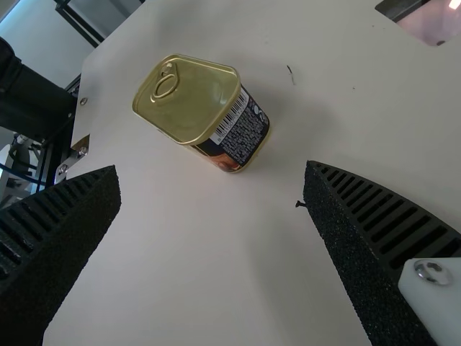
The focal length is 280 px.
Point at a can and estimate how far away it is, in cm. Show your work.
Pixel: (194, 99)
Opposite edges: (181, 144), (233, 68)
Size in the image = √((233 - 181)² + (144 - 68)²) = 92 px
Actual size ≈ 5.6 cm
Distance = focal length × actual size / size in the image = 280 × 5.6 / 92 = 17.0 cm
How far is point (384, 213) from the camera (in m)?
0.082
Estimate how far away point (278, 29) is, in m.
0.248
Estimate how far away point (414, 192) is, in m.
0.135
